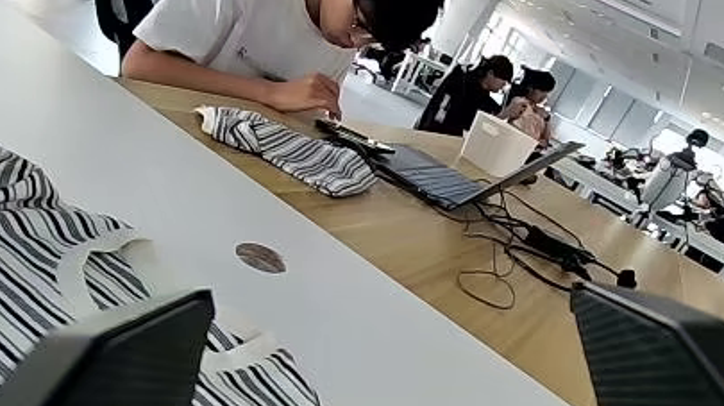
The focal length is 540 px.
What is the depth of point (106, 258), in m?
0.350
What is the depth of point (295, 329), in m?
0.380
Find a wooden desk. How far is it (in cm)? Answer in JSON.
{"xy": [524, 342], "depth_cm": 58.6}
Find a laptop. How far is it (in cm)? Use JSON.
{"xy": [428, 177], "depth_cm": 95.8}
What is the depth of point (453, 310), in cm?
57.4
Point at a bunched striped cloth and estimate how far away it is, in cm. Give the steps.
Location: (286, 149)
Edges: (201, 119), (373, 185)
Span in the image = √((373 - 201)² + (185 - 119)²) = 184 px
Actual span ≈ 24.5 cm
Distance = focal length · actual span / span in the image = 540 · 24.5 / 184 = 71.9 cm
